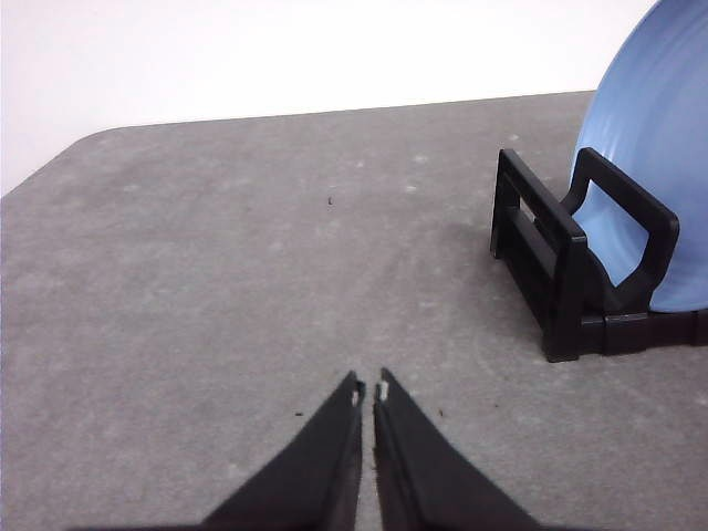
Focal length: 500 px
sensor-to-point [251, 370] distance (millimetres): 290
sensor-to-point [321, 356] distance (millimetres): 295
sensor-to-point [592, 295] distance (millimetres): 278
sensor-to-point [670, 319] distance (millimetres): 272
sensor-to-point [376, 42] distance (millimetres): 658
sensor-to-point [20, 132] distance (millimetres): 711
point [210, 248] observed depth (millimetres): 410
